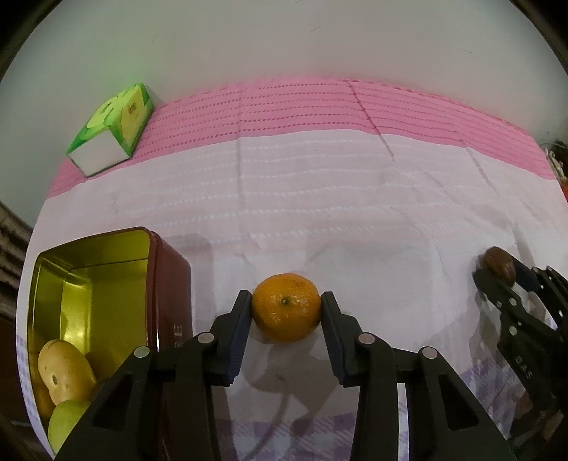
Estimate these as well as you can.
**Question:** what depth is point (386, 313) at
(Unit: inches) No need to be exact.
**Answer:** 5 in

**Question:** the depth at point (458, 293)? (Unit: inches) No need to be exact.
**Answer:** 5 in

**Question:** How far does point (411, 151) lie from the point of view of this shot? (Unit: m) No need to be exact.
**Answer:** 0.19 m

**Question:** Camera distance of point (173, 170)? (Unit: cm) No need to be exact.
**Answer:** 19 cm

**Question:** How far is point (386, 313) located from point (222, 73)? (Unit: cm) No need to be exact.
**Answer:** 36 cm

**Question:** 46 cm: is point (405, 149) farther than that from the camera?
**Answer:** no

